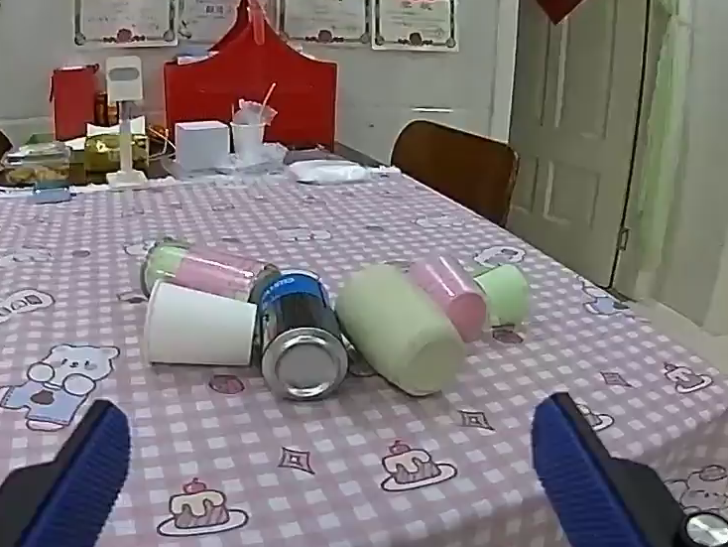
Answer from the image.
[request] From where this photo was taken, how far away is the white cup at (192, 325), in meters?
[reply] 0.480 m
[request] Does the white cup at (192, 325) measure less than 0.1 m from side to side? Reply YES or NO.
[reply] YES
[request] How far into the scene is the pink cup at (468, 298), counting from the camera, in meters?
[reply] 0.557 m
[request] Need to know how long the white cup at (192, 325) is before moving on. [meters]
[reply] 0.087 m
